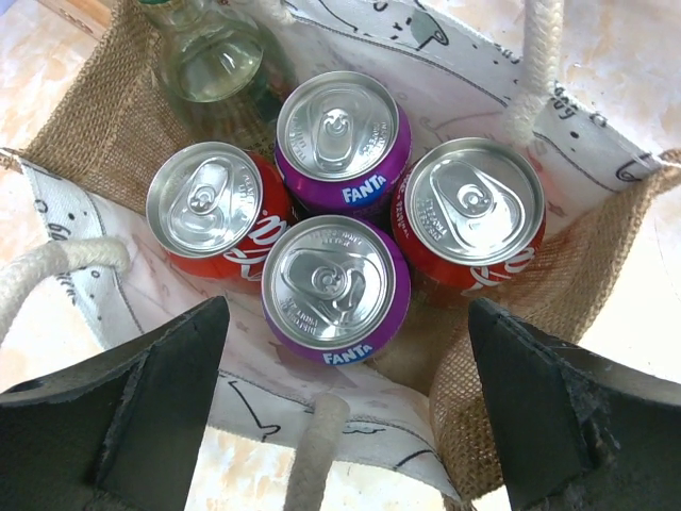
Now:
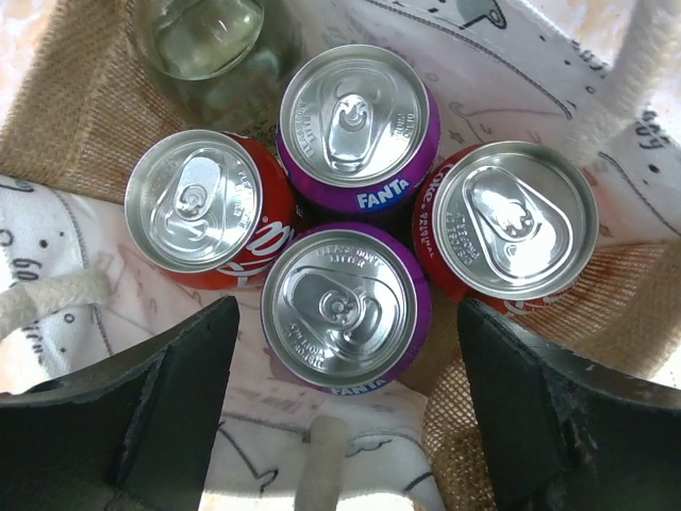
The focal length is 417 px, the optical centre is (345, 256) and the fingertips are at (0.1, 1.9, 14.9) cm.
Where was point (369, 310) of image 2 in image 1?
[354, 281]
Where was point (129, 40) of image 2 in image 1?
[154, 74]
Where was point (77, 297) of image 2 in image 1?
[101, 255]
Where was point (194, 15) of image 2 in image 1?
[208, 54]
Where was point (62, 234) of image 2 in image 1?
[85, 213]
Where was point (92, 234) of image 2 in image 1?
[110, 221]
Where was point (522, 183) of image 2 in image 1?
[479, 171]
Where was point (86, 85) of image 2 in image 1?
[115, 104]
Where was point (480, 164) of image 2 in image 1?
[443, 158]
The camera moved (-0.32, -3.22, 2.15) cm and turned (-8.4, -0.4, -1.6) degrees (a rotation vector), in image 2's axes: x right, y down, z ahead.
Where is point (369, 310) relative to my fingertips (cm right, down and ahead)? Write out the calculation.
Match in image 1: (354, 281)
Lens distortion: small
Without the rotation = (354, 281) rotated by (8.4, 0.4, 1.6) degrees = (357, 220)
Parallax in y = 220 - 310 = -90 px
Pixels from centre = 220 - 256 = -36 px
Depth = (focal length * move down - pixels from centre * move ahead) / parallax = (417 * (-3.22) - (-36) * 2.15) / (-90) = (-1342.74 - (-77.4)) / (-90) = -1265.34 / (-90) = 14.1 cm
Right of the camera = (x - centre x) * depth / focal length = (369 - 345) * 14.1 / 417 = 0.8 cm
Down from the camera = (y - centre y) * depth / focal length = (310 - 256) * 14.1 / 417 = 1.8 cm
From the fingertips = (right, down, depth) - fingertips = (0.8, 1.8, 14.1) - (0.1, 1.9, 14.9) = (0.7, -0.1, -0.8) cm
Would the fingertips close on that exact spot? yes
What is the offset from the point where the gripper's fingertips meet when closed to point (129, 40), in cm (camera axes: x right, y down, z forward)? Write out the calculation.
Match in image 1: (154, 74)
Lens distortion: small
Without the rotation = (154, 74) rotated by (8.4, 0.4, 1.6) degrees = (149, -9)
Parallax in y = -9 - 40 = -49 px
Pixels from centre = -9 - 256 = -265 px
Depth = (focal length * move down - pixels from centre * move ahead) / parallax = (417 * (-3.22) - (-265) * 2.15) / (-49) = (-1342.74 - (-569.75)) / (-49) = -772.99 / (-49) = 15.8 cm
Right of the camera ~ -8.4 cm
Down from the camera ~ -8.3 cm
From the fingertips = (right, down, depth) - fingertips = (-8.4, -8.3, 15.8) - (0.1, 1.9, 14.9) = (-8.5, -10.2, 0.9) cm
Would the fingertips close on that exact spot? no
